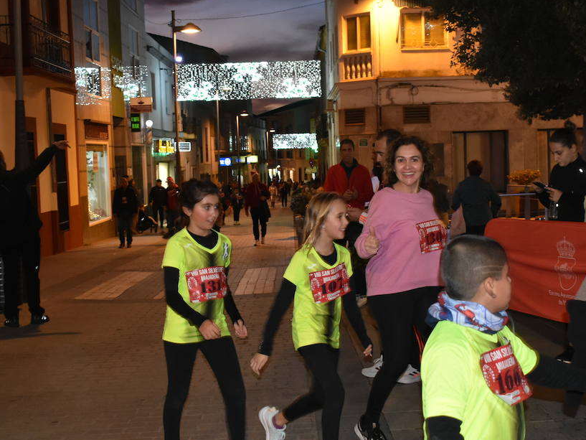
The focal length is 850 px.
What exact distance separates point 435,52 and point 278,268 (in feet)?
51.5

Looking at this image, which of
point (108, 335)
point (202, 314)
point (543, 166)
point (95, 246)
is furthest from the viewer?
point (543, 166)

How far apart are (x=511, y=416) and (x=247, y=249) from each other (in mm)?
18207

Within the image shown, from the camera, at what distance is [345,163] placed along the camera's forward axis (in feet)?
30.7

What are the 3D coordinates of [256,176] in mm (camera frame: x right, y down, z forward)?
(-976, -1152, 22700)

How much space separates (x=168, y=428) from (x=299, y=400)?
0.75m

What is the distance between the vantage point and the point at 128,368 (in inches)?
307

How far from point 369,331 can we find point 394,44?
71.1ft

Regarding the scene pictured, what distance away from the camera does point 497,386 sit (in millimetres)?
2637

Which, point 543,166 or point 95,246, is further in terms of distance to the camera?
point 543,166

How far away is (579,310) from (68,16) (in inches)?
827

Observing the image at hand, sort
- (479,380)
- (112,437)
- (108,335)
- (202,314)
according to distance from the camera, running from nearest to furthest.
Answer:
(479,380)
(202,314)
(112,437)
(108,335)

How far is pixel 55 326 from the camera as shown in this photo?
10153mm

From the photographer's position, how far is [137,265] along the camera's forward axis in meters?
17.2

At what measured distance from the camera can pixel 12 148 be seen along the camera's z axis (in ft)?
59.0

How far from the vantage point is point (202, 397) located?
6680 millimetres

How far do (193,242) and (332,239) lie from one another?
2.62 ft

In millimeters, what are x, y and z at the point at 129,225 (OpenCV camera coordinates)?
(-4294, 131, 22385)

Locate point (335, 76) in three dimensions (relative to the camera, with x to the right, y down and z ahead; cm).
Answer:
(162, -548, 3229)

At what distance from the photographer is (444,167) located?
28416mm

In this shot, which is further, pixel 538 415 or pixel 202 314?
pixel 538 415

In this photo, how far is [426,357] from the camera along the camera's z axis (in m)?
2.63

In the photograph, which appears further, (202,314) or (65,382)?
(65,382)
